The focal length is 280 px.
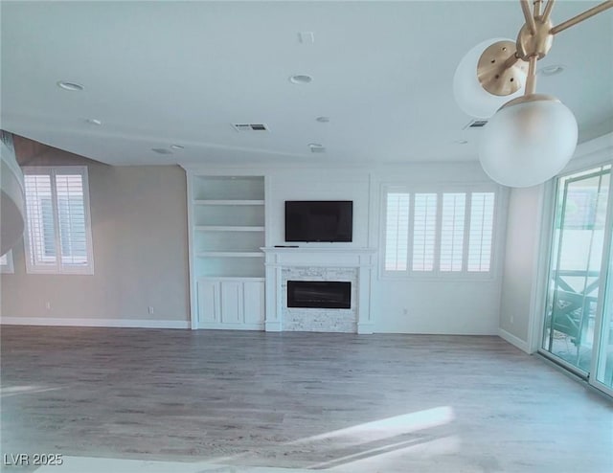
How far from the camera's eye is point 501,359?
379cm

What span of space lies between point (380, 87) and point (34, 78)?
2.53 meters

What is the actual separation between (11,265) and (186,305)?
3.23 metres

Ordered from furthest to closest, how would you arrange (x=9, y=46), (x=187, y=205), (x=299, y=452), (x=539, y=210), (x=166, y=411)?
(x=187, y=205)
(x=539, y=210)
(x=166, y=411)
(x=299, y=452)
(x=9, y=46)

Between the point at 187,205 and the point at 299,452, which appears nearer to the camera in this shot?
the point at 299,452

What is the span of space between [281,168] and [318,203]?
0.87m

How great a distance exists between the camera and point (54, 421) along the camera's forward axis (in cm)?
260

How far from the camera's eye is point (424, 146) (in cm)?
365

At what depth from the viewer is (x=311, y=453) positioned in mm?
2227

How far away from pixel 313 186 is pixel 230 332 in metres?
2.88

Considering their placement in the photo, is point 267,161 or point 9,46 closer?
point 9,46

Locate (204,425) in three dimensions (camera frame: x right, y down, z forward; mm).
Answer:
(-922, 1710, 2535)

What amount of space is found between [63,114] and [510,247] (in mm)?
5962

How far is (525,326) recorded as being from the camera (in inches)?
160

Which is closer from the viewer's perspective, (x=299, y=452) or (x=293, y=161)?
(x=299, y=452)

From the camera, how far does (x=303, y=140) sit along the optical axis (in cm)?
346

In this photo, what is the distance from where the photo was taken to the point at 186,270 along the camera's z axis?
4.97m

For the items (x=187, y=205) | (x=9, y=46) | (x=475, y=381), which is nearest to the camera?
(x=9, y=46)

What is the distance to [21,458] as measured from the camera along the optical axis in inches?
86.1

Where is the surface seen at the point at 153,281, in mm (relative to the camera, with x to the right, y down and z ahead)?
(-2717, 792, 4988)

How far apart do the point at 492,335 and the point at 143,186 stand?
6451 millimetres

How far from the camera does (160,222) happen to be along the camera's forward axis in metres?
4.95

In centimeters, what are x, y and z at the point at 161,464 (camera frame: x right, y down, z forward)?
(-50, 78, 96)
